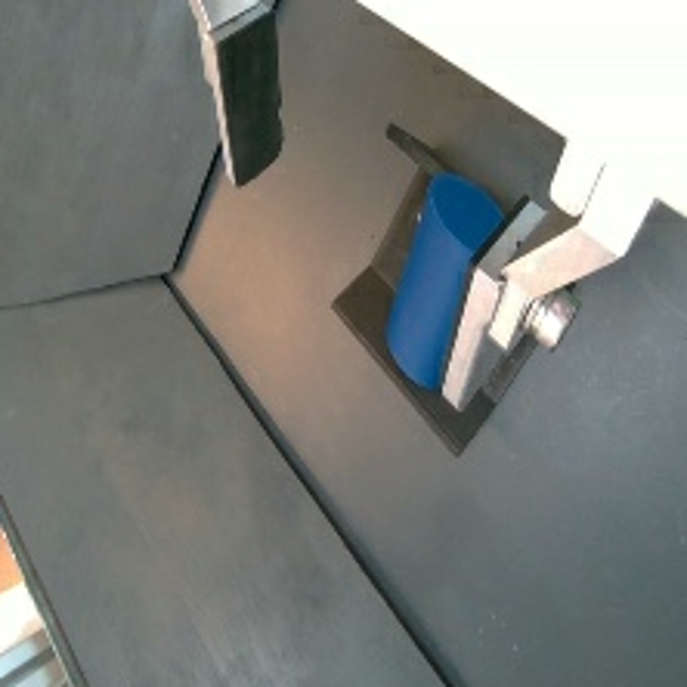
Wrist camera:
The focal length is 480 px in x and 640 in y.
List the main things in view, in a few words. Blue cylinder, dark holder, gripper fingers, grey panels
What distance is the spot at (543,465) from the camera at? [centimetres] Roughly 32.5 centimeters from the viewpoint.
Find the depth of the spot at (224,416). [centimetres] 43.1 centimeters from the camera.
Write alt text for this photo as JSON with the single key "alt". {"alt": "A blue cylinder in a dark holder beside a metal gripper finger, with grey panels around it"}
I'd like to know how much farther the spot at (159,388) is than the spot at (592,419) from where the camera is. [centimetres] by 13.1 centimeters
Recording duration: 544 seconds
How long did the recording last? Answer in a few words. 544 seconds
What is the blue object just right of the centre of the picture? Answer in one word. Cylinder
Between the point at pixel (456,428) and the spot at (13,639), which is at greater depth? The spot at (13,639) is the more distant one.
